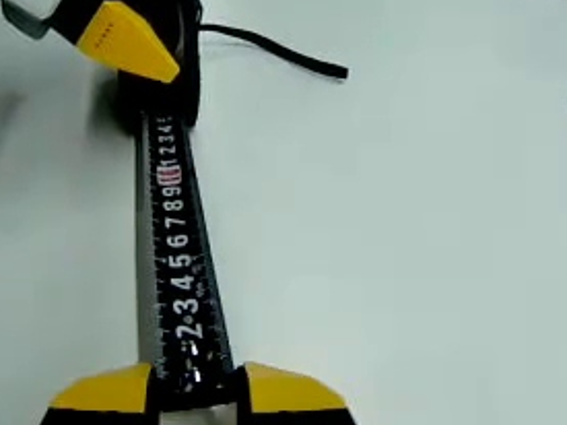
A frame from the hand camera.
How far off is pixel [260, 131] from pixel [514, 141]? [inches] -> Approx. 6.9 inches
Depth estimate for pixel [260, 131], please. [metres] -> Approx. 0.245 metres
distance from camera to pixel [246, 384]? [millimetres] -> Approx. 103 millimetres
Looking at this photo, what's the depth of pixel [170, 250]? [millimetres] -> Approx. 156 millimetres
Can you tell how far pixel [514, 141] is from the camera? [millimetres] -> Approx. 268 millimetres
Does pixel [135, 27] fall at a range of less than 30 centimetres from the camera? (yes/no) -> Yes
